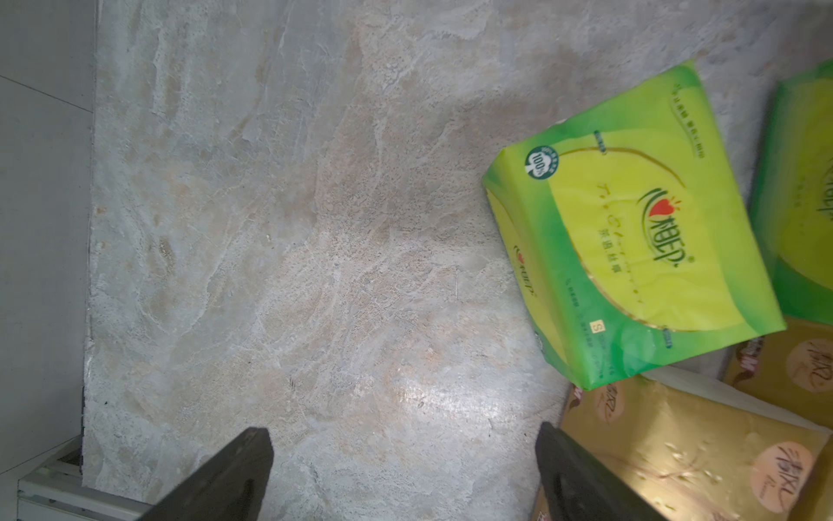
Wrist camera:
forward distance from the fingertips along the approach axis to the gold box at [685, 455]: 24 millimeters.
fingers-to-gold box at [685, 455] vertical offset, tool frame: Down by 48 millimeters.
lateral correction for the gold box at [685, 455]: Right by 134 millimeters.
